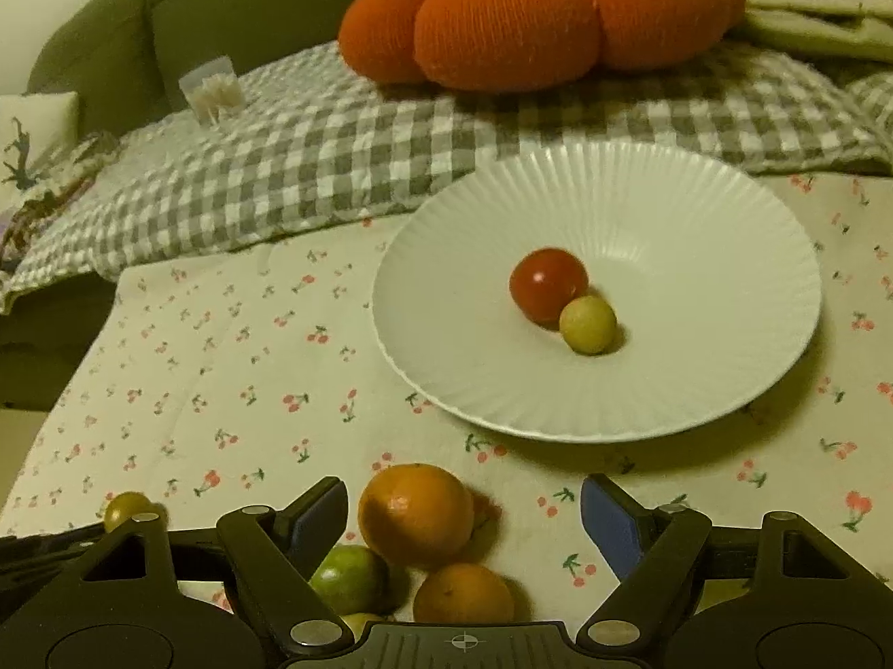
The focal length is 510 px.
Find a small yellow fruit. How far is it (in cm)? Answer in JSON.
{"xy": [587, 324], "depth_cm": 21.4}
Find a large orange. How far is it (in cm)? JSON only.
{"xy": [415, 526], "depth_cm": 16.4}
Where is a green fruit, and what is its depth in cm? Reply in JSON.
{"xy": [349, 576], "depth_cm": 16.5}
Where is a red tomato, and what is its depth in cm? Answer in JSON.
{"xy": [548, 284], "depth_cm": 22.8}
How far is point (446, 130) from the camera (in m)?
0.335
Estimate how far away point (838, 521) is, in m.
0.147
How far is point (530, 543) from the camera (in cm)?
18.0
